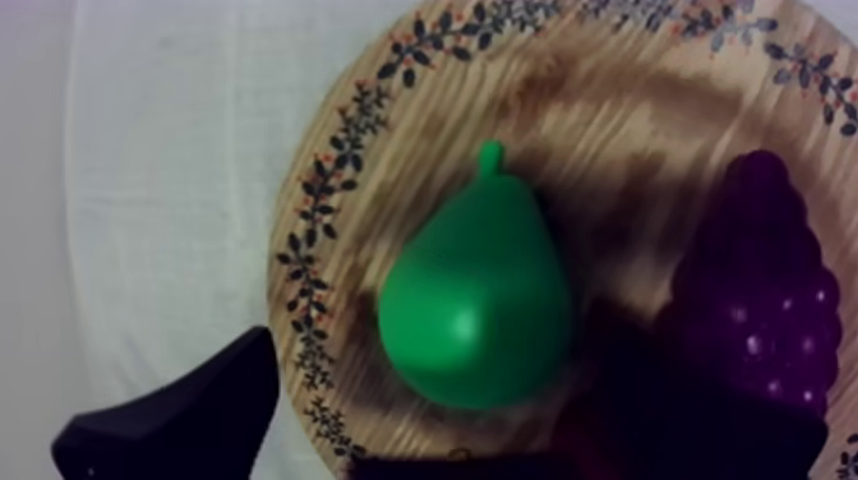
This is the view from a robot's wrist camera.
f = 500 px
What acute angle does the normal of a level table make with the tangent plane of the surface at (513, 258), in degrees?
38

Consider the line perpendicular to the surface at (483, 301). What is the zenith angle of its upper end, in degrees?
26

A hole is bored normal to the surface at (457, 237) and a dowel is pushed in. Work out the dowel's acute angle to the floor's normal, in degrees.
54

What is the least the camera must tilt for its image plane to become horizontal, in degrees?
23

